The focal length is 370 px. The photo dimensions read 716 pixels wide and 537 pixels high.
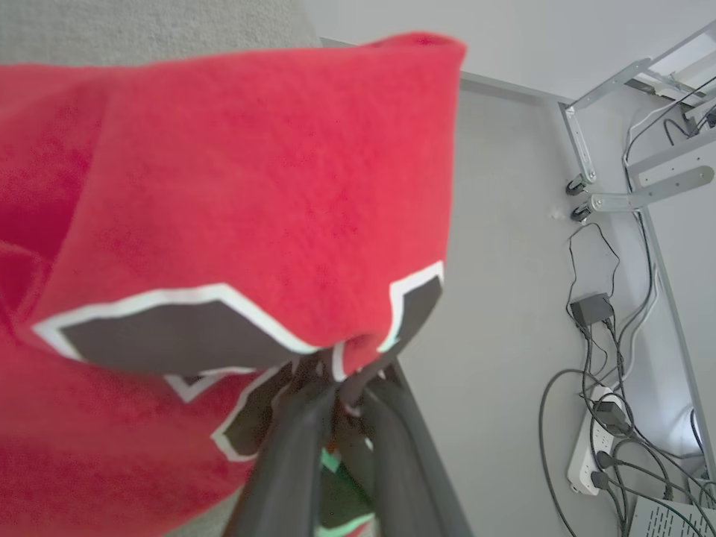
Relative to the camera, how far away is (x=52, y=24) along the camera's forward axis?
6.71 inches

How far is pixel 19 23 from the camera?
0.532ft

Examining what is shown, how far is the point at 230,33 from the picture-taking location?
0.234 metres

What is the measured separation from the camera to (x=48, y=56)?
0.164 m
